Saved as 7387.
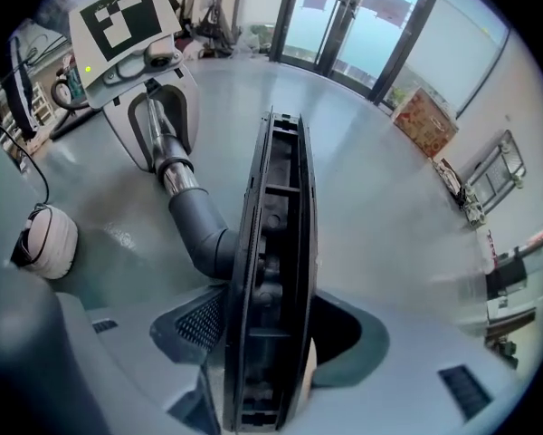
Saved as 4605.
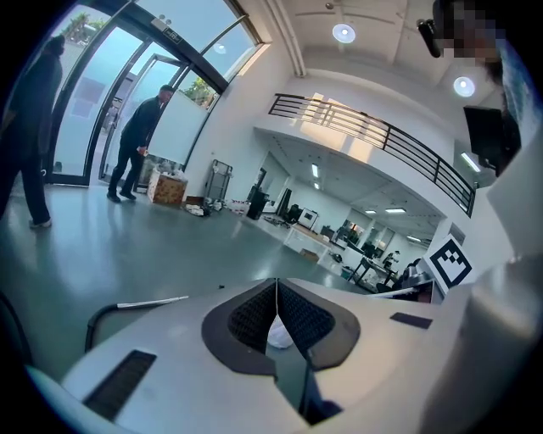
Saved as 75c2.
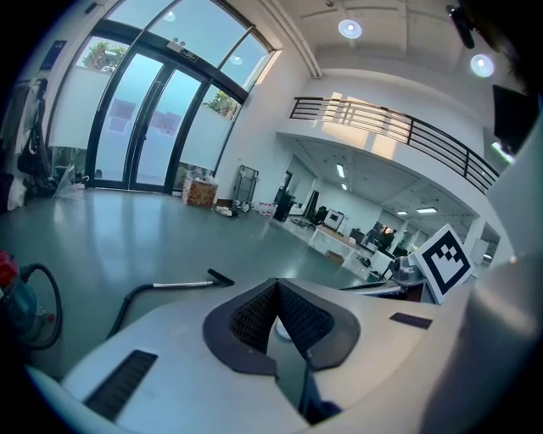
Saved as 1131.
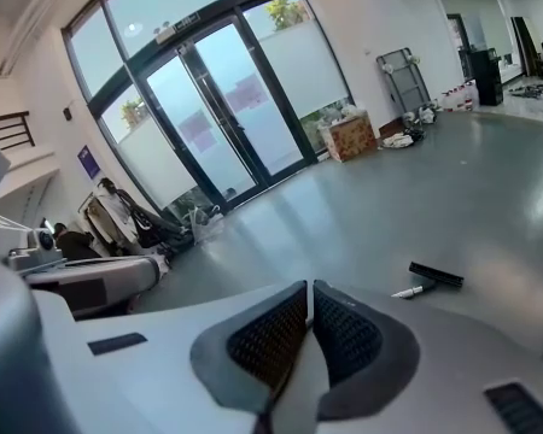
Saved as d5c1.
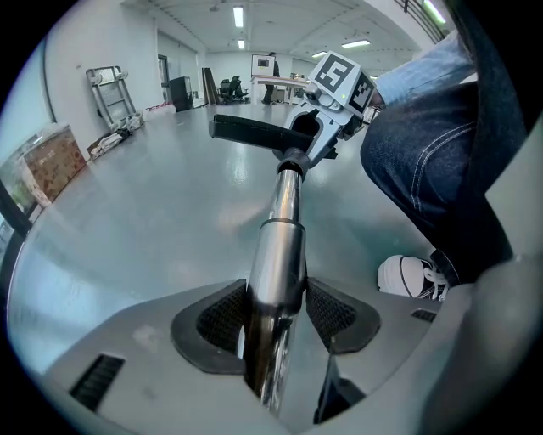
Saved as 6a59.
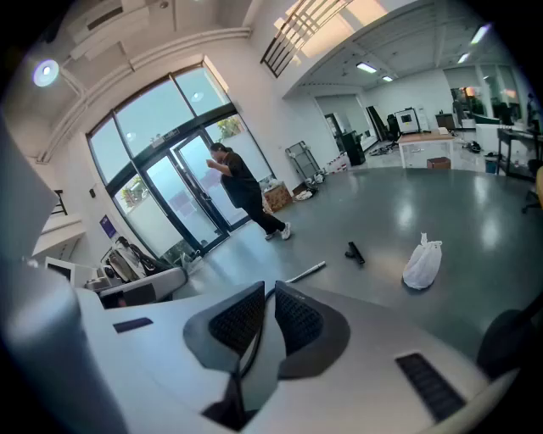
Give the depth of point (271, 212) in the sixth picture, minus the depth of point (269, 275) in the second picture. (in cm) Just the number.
129.5
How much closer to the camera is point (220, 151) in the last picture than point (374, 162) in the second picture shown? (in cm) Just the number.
71.2
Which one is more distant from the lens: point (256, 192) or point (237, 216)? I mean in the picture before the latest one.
point (256, 192)
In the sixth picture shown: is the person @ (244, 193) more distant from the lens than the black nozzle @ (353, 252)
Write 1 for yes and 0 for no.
1
